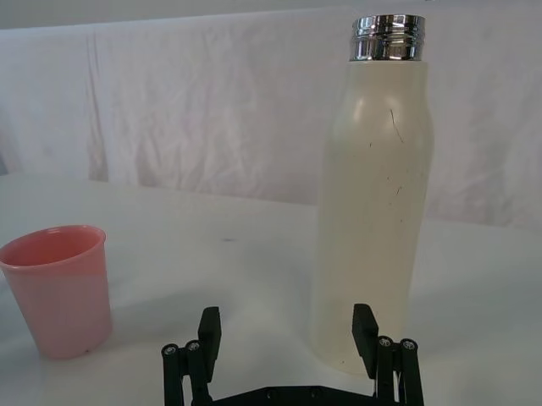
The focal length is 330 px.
Operator: Who's farther from the camera here, the spot at pixel <80, 200> or the spot at pixel <453, 38>?
Robot: The spot at pixel <80, 200>
Operator: From the camera's point of view, is the spot at pixel <436, 84> or the spot at pixel <39, 190> farther away?
Robot: The spot at pixel <39, 190>
Operator: Give me the depth of the spot at pixel <528, 258>. Round it. Write numbers in words.
Robot: Thirty-nine centimetres
Operator: Which has the larger distance to the camera, the spot at pixel <506, 59> or the spot at pixel <301, 318>?
Robot: The spot at pixel <506, 59>
Operator: I need the actual distance from the spot at pixel <39, 190> to the spot at pixel <436, 84>, not the on-screen one. Round it. Write numbers in words.
Robot: Seventy-six centimetres
